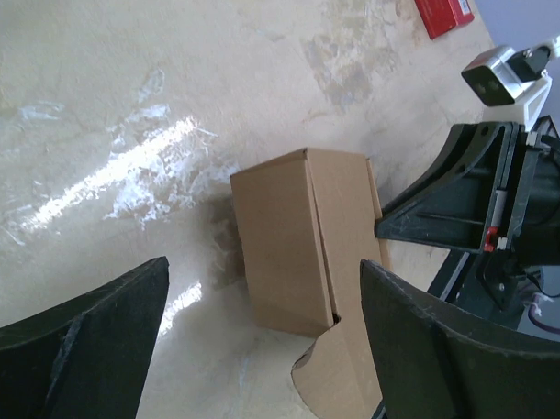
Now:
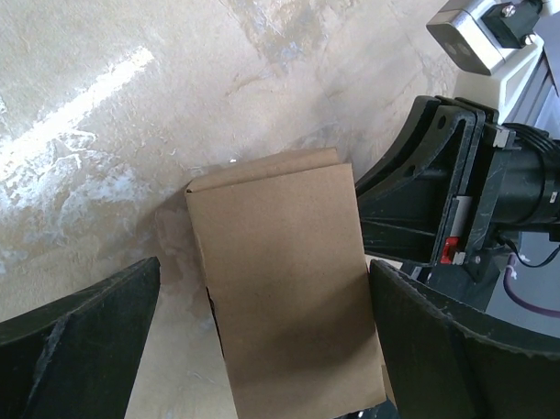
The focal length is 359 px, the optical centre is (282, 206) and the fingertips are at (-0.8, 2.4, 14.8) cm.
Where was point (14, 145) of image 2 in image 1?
[172, 135]
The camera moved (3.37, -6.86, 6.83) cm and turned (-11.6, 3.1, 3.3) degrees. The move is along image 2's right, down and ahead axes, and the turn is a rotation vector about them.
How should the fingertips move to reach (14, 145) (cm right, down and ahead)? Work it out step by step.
In image 1: (172, 135)
Lens distortion: small
Corrected for the turn = (172, 135) rotated by (11.6, -3.1, -3.3) degrees = (136, 61)
Parallax in x = 136 - 14 = 122 px
Pixels from centre = 136 - 282 = -146 px
Depth = (focal length * move right - pixels from centre * move ahead) / parallax = (359 * 3.37 - (-146) * 6.83) / 122 = (1209.83 - (-997.18)) / 122 = 2207.01 / 122 = 18.1 cm
Right of the camera ≈ -13.7 cm
Down from the camera ≈ -3.1 cm
Offset = (right, down, depth) - fingertips = (-13.7, -3.1, 18.1) - (-0.8, 2.4, 14.8) = (-12.9, -5.5, 3.3) cm
Is that point where the fingertips would close? no
